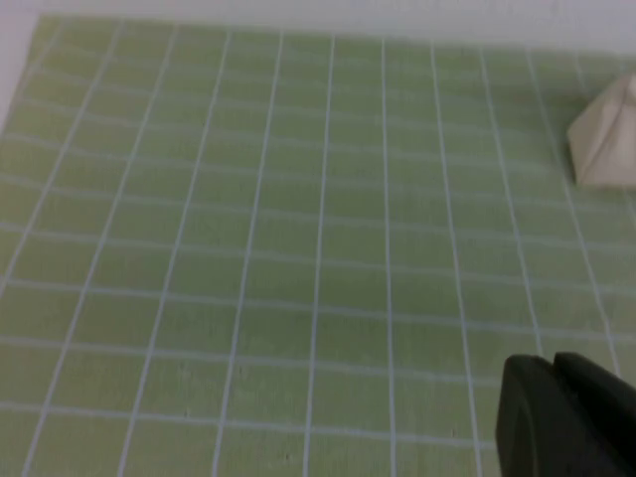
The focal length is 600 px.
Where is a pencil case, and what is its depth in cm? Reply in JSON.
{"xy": [606, 139], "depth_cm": 45.6}
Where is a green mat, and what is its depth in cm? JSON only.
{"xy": [298, 248], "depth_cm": 41.9}
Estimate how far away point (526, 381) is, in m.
0.099
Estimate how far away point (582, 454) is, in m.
0.077
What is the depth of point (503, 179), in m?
0.484
